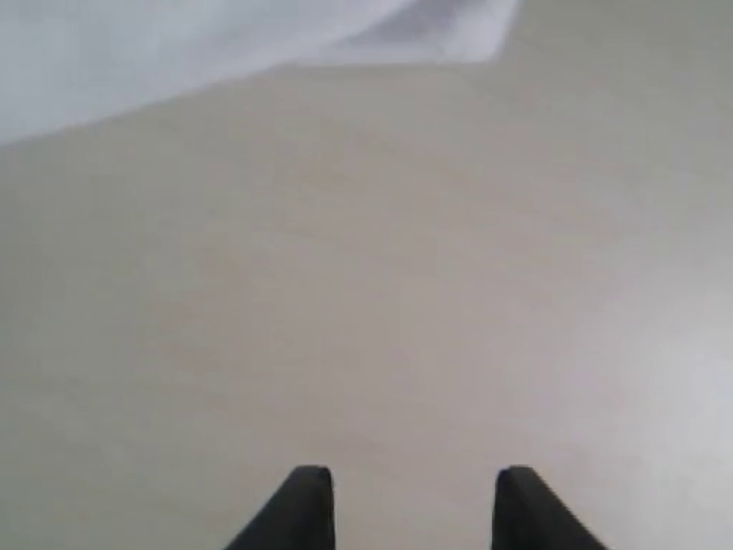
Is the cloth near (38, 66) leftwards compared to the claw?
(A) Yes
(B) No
(A) Yes
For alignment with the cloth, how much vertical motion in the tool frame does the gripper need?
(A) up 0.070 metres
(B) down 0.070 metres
(A) up 0.070 metres
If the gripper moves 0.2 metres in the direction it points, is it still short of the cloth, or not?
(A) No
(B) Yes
(A) No
